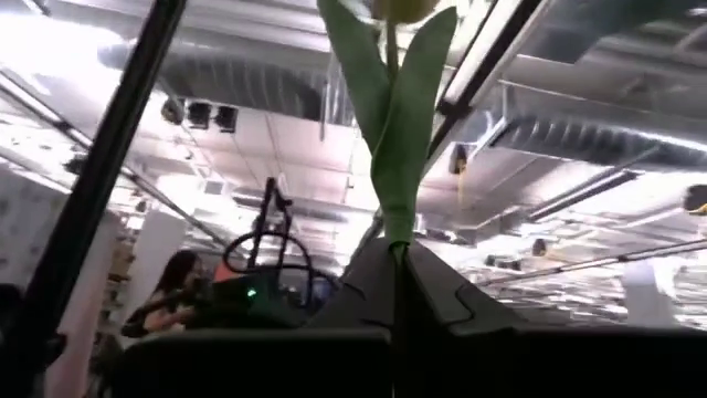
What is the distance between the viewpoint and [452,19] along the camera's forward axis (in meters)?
0.121

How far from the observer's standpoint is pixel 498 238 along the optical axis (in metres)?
5.174

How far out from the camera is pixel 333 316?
0.201ft

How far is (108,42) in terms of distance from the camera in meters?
2.291

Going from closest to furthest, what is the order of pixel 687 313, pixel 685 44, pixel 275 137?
pixel 685 44 → pixel 275 137 → pixel 687 313

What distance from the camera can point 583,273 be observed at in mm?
5113

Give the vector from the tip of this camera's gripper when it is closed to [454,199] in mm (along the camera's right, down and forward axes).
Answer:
(1328, 16, 4581)

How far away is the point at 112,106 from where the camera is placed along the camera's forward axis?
49.3 centimetres

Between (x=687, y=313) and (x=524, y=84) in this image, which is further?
(x=687, y=313)

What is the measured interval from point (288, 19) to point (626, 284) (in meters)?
5.396

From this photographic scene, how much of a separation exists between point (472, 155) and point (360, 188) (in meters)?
1.830

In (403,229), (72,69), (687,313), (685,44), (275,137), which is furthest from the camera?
(687,313)

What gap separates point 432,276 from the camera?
0.077 meters

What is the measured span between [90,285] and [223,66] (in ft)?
6.494

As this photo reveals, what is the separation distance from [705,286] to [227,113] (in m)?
6.123

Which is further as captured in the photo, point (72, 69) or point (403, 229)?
point (72, 69)

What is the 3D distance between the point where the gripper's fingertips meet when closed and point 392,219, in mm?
12

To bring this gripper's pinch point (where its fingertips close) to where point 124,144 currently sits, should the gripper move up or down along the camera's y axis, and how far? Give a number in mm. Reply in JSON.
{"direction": "up", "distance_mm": 91}

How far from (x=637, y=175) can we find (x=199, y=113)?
4.091m

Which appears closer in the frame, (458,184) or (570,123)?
(570,123)

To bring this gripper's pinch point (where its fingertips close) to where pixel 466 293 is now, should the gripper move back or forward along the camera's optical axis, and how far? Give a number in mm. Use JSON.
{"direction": "back", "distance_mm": 39}

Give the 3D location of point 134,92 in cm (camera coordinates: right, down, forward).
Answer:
(-31.1, -14.9, 50.7)

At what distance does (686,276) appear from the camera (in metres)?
4.555

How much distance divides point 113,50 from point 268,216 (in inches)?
61.82

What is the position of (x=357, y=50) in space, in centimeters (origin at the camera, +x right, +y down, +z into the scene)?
(0.2, -4.9, 11.9)

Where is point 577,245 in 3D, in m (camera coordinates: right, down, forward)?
(3.136, 0.684, 4.959)

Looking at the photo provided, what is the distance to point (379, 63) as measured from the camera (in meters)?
0.117
